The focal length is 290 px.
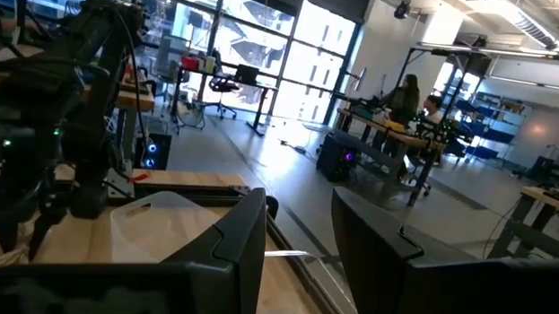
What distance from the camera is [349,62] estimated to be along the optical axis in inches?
194.62

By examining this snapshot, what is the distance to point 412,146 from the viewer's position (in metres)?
3.275

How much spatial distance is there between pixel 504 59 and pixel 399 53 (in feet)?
5.886

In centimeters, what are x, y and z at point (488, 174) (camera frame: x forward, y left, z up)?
(502.6, -361.8, -30.3)

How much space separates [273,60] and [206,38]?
110.1 centimetres

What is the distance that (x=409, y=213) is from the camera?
3.246 m

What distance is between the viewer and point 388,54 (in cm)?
481.0

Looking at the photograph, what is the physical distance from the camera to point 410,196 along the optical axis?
11.594 ft

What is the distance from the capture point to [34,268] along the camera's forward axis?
3.5cm

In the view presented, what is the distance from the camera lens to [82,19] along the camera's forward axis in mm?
452

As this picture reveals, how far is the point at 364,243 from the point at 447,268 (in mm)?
33

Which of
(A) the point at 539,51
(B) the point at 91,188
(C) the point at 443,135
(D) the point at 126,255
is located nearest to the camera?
(D) the point at 126,255

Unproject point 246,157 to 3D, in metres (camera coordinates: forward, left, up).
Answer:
(3.540, 0.402, -0.005)

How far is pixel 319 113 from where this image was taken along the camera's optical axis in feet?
17.417

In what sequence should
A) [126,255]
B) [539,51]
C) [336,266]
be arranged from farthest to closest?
[539,51] → [336,266] → [126,255]

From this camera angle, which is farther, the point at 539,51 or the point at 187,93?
the point at 539,51

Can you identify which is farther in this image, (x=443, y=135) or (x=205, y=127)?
(x=205, y=127)

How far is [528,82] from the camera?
4.697m

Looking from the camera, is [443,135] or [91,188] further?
[443,135]

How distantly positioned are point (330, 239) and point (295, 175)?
122.6 cm

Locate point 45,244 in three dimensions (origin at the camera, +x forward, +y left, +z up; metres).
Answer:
(0.461, 0.375, -0.140)

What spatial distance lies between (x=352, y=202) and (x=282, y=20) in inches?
198.68

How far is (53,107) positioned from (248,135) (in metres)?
4.089
